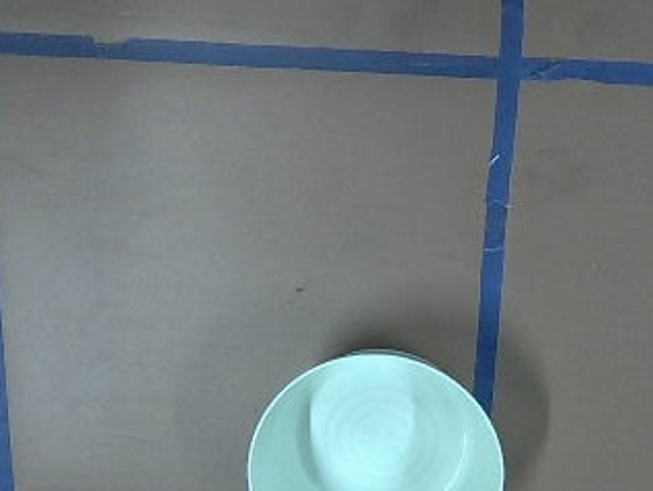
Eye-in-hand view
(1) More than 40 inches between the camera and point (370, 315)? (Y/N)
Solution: N.
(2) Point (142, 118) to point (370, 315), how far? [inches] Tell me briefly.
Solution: They're about 5.6 inches apart.
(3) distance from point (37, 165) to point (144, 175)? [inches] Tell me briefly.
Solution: It's about 2.0 inches.
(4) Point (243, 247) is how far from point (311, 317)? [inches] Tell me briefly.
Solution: roughly 1.8 inches
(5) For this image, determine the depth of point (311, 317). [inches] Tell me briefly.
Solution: About 18.4 inches from the camera.
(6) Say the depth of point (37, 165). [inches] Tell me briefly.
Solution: The camera is 18.4 inches from point (37, 165).
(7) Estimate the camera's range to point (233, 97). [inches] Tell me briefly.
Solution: Around 17.8 inches.
